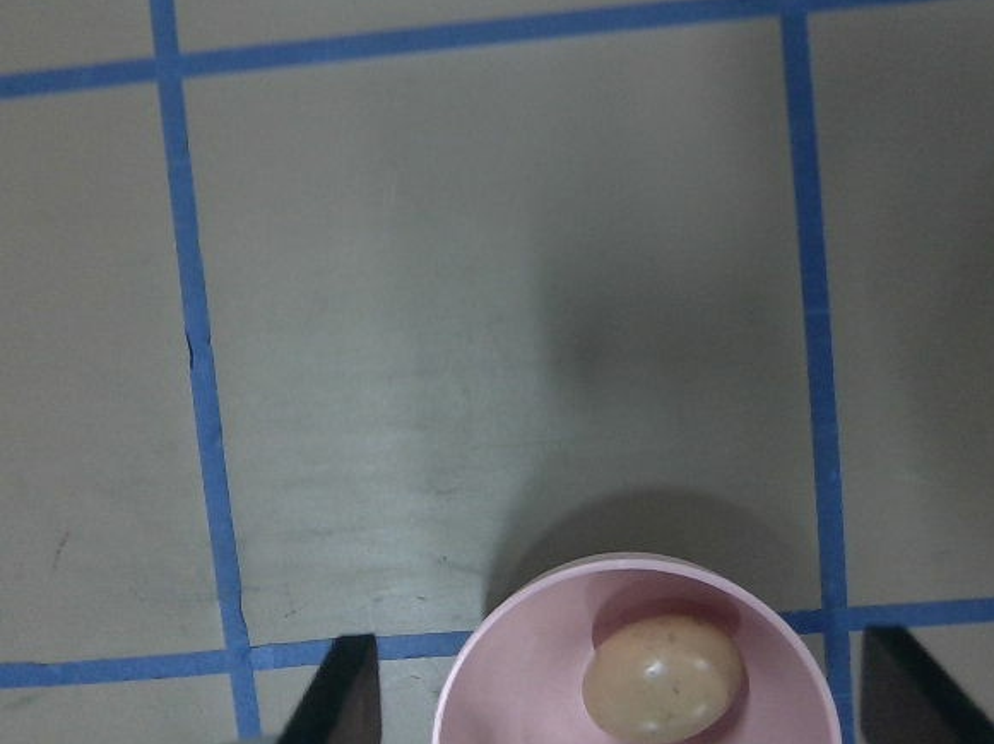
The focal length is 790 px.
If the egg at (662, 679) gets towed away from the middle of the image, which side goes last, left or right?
Left
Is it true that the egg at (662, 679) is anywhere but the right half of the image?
No
